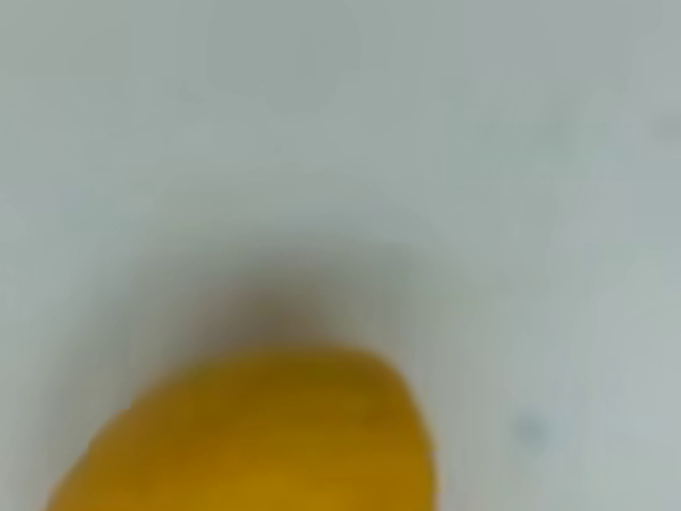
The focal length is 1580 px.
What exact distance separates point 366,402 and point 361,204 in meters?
0.038

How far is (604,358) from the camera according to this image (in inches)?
9.99

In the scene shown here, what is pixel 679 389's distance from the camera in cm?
25.6

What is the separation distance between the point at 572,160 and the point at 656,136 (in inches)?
0.55

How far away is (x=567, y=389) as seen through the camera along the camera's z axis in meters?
0.254

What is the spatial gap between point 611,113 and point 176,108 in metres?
0.067

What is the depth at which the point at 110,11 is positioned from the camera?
236 mm

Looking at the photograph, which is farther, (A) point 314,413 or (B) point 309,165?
(B) point 309,165

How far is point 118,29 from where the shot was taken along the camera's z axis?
236 mm

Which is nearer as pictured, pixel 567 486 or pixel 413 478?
pixel 413 478

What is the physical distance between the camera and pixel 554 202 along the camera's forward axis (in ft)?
0.810

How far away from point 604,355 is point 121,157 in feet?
0.270

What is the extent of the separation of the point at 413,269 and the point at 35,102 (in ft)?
0.204

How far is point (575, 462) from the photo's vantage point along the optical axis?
25.8cm

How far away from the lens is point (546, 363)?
0.830 ft

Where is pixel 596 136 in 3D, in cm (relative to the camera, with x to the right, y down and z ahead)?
(4.0, -1.9, 24.5)

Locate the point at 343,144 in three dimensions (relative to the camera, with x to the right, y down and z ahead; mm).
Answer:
(0, -17, 242)

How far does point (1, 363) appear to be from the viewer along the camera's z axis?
0.246 meters

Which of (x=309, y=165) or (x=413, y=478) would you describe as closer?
(x=413, y=478)

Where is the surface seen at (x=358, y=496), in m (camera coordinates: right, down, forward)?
(0.002, 0.032, 0.210)

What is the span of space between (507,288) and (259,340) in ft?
0.130
